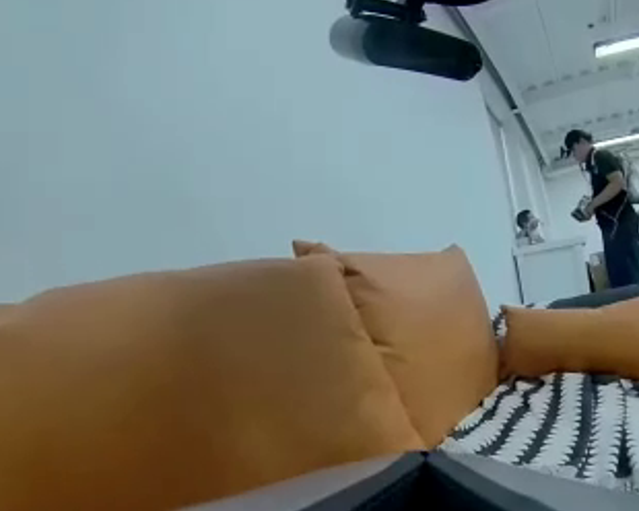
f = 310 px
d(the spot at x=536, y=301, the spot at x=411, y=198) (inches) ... 57.5
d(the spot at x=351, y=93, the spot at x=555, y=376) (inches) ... 36.7
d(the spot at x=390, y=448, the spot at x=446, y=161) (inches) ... 51.7
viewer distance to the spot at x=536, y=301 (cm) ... 174.7
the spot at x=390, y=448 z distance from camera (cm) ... 27.8
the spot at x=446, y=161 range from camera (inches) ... 51.9
